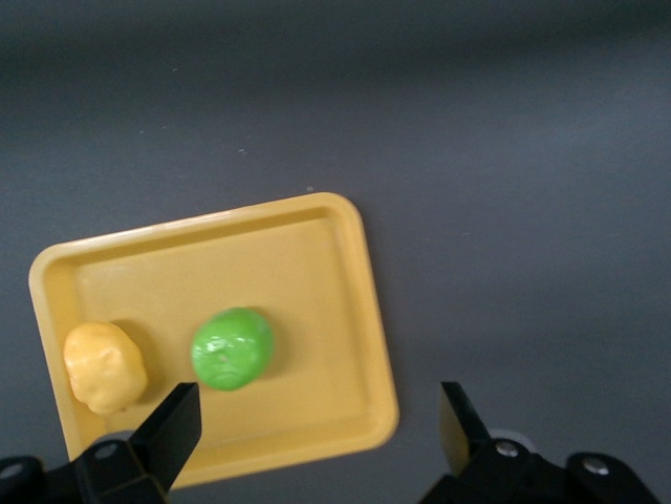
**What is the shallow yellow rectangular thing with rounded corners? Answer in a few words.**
A tray

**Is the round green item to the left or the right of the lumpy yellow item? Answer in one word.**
Right

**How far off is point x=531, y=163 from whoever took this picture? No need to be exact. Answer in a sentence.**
The camera is 43 centimeters from point x=531, y=163.

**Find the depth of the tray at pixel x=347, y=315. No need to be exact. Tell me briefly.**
43 centimeters.

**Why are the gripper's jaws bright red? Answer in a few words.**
They're black, not red.

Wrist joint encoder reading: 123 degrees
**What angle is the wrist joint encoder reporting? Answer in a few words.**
123 degrees

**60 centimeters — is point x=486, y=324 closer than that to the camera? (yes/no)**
Yes.

